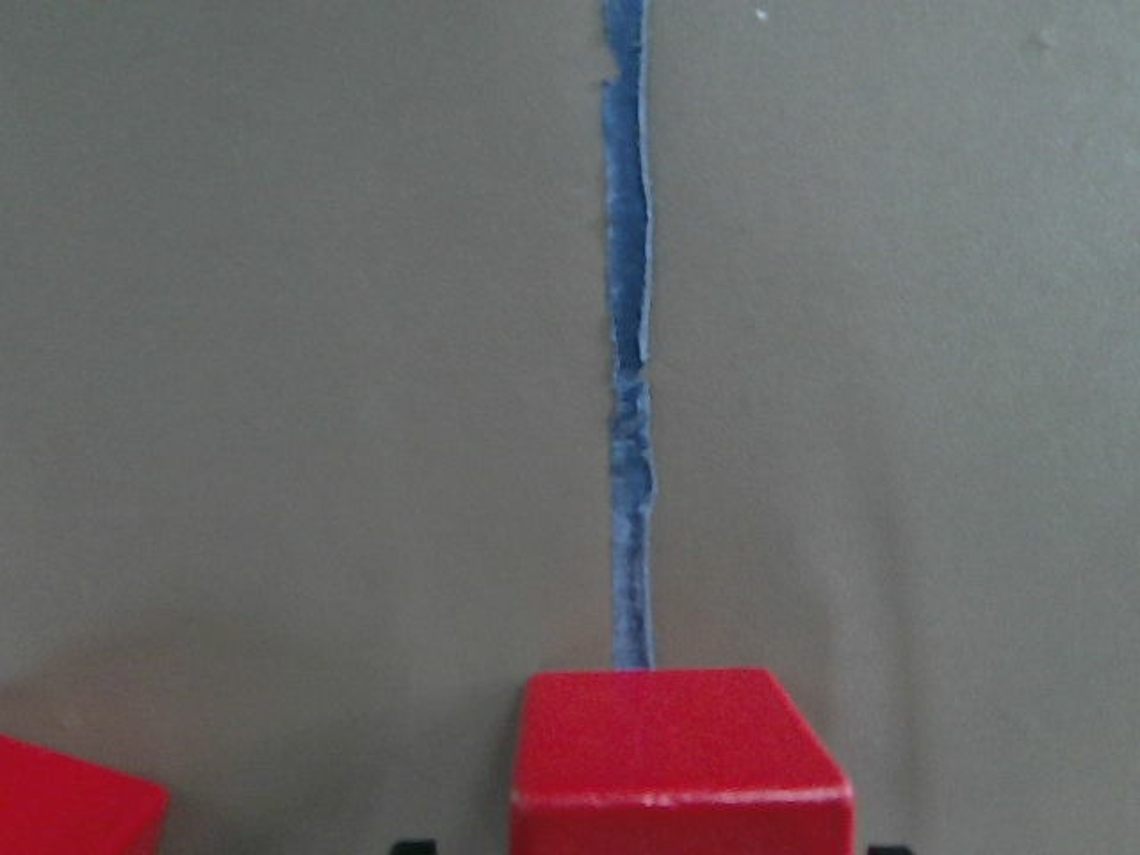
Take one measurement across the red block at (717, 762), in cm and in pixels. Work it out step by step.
True span ≈ 4.6 cm
Endpoints: (517, 762), (834, 762)
Span in the image = 834 - 517 = 317 px
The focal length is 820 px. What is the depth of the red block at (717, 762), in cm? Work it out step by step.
Distance from the camera = focal length × true span / span in the image = 820 × 4.6 / 317 = 11.9 cm
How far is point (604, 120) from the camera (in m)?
0.161
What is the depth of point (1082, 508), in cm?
16.6
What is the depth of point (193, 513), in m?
0.165
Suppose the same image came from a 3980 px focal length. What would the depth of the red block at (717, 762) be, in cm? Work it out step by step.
Distance from the camera = focal length × true span / span in the image = 3980 × 4.6 / 317 = 57.8 cm
